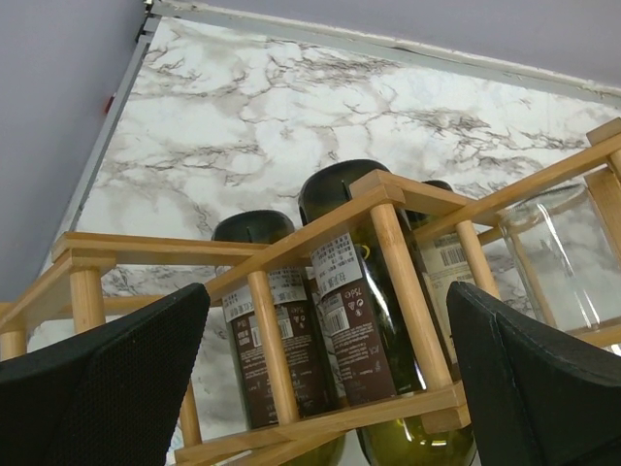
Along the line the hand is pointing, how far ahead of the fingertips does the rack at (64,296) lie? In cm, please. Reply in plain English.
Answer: In the pointing direction, the distance still to close between the jaws and the rack at (64,296) is 3.3 cm.
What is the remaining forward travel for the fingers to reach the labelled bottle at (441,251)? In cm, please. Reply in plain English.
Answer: The forward offset of the labelled bottle at (441,251) from the gripper's fingertips along the gripper's axis is 12.7 cm.
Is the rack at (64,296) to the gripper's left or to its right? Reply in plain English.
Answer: To center on the rack at (64,296), the arm must translate left.
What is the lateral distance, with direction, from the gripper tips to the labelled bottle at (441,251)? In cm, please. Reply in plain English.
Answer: The lateral shift required before the jaws line up with the labelled bottle at (441,251) is 8.4 cm to the right.
